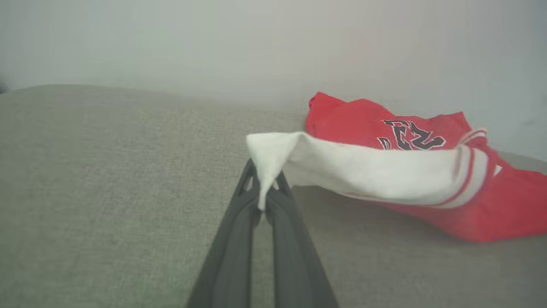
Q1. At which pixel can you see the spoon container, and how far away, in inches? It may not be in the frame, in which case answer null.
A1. null

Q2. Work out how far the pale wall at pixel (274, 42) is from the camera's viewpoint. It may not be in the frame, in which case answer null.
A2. 15.8 in or so.

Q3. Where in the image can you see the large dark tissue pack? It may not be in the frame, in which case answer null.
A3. null

